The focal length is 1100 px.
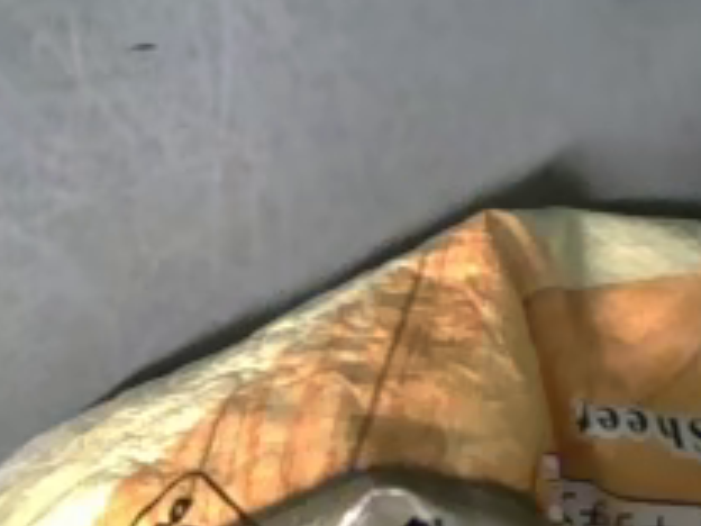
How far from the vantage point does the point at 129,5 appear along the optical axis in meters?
0.13

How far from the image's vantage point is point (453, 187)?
0.447 feet

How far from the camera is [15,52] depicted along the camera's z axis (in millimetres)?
136

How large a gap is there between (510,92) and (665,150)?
0.02 m

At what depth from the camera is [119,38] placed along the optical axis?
5.32 inches

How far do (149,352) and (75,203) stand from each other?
0.02m

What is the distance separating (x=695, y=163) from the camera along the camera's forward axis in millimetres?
134

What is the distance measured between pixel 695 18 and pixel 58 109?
7.7 cm

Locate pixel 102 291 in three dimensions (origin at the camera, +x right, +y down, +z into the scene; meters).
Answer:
(-0.030, 0.004, 0.142)

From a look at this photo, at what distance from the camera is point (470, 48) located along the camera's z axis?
0.435 ft

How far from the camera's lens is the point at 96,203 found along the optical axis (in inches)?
5.49

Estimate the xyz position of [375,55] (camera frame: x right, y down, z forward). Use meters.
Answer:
(0.003, -0.024, 0.134)

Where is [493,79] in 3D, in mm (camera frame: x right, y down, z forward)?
(18, -22, 133)

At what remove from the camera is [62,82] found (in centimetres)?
13.7

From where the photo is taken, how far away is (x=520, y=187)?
0.445 ft
